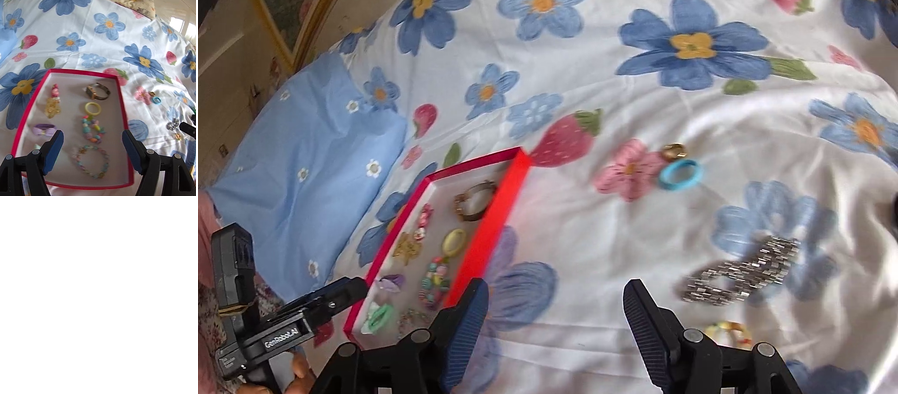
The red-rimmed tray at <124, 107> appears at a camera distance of 22.4 centimeters.
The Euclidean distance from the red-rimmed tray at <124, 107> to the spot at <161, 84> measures 33.3 centimeters.
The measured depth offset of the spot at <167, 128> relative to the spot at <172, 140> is 3.3 centimeters.
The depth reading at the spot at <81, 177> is 13.4 centimeters.
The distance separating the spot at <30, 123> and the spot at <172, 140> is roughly 37.2 centimeters.
